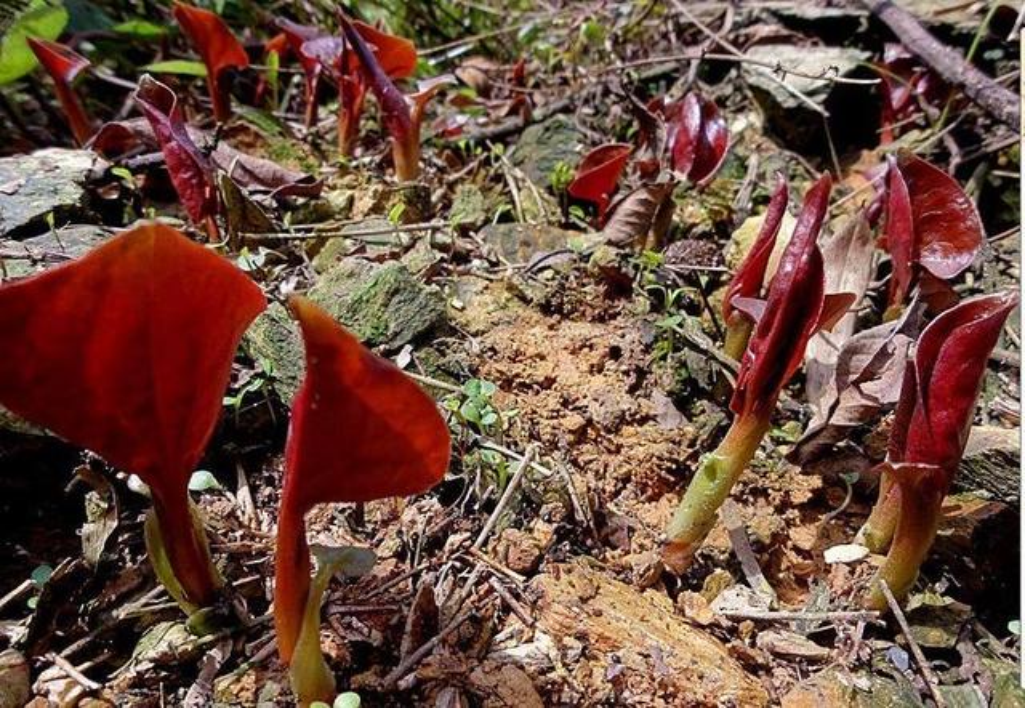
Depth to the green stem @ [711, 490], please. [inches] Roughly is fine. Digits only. 16
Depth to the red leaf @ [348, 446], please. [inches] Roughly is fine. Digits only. 12
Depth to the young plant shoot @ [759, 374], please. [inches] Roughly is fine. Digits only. 15
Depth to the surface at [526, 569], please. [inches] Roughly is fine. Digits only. 16
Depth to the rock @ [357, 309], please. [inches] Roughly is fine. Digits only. 18
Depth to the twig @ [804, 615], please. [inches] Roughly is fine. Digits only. 16
